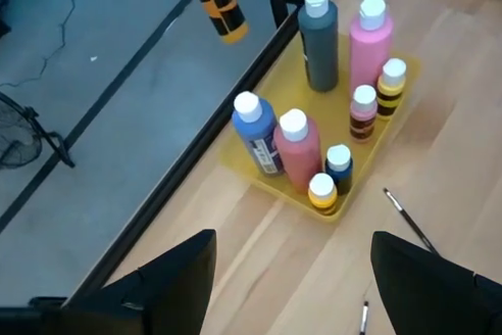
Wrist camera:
Q1. If this photo were turned upside down, which would then appear higher in it: the small pink bottle at 296,132 or the yellow-ochre paint bottle at 392,81?
A1. The small pink bottle.

Q2. Drawing a vertical line through the small pink bottle at 296,132, how many of the yellow-ochre paint bottle at 392,81 and the small pink bottle at 296,132 lie strictly to its left in the picture: none or one?
A2. None.

Q3. If the gripper's shell got scuffed by the yellow-ochre paint bottle at 392,81, which side, left or right in the camera's view, would the scuff most likely be on?
A3. Right.

